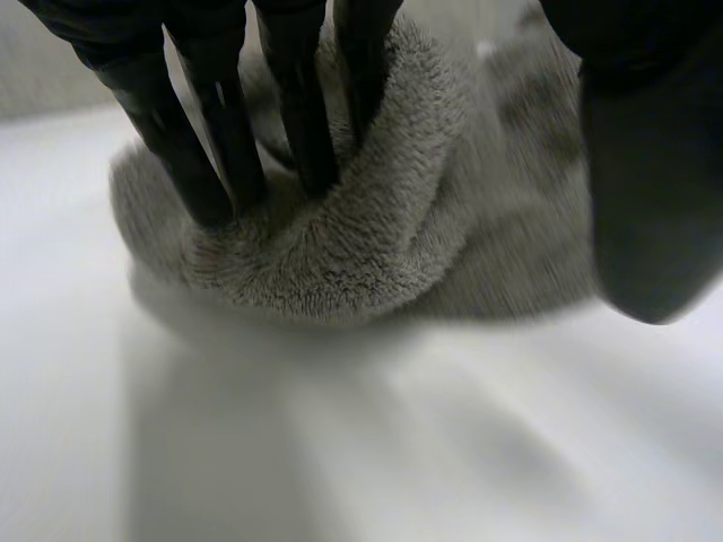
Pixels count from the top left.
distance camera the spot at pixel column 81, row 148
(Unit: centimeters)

Roughly 50.0 cm from the viewpoint.

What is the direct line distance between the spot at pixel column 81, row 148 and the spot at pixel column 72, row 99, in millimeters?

Best guess: 189 mm.

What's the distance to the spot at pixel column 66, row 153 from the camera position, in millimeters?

Roughly 491 mm.

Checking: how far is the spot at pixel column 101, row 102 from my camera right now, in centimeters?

The depth is 64.4 cm.

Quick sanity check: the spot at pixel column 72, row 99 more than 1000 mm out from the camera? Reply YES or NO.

NO

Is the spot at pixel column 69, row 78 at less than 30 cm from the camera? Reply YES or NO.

NO

